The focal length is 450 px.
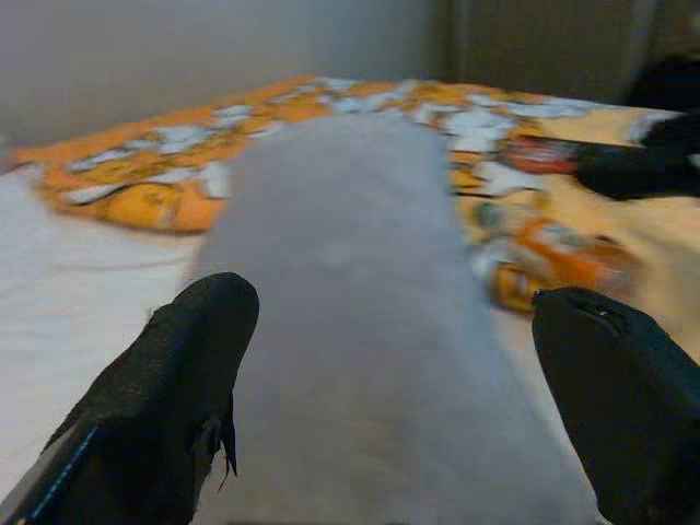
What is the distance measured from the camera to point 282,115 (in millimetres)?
1040

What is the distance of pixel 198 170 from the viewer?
2.613ft

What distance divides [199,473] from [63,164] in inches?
40.54

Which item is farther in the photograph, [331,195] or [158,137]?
[158,137]

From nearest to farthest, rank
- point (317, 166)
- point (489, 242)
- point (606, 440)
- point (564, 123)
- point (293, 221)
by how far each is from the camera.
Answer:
point (606, 440)
point (293, 221)
point (317, 166)
point (489, 242)
point (564, 123)

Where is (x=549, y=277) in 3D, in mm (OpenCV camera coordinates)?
(160, 12, 362)

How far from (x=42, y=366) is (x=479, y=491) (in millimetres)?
434

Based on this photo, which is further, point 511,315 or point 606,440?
point 511,315

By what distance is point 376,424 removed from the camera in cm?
21.3

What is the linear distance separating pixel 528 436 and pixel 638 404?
0.178 meters

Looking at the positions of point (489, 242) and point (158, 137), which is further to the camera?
point (158, 137)

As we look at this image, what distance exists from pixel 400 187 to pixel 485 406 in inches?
6.55

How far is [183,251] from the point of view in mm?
594

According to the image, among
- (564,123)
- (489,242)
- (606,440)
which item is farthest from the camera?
(564,123)

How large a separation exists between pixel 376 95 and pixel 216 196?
24.27 inches

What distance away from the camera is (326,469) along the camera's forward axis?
0.211m

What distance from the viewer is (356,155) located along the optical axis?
1.190 feet

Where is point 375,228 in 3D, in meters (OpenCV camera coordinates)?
(0.014, -0.022, 0.286)

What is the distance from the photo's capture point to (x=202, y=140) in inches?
37.01

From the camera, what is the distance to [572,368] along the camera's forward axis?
86mm

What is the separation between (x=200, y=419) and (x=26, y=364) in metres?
0.490

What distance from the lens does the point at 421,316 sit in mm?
238

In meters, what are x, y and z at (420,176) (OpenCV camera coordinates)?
(0.053, -0.068, 0.352)
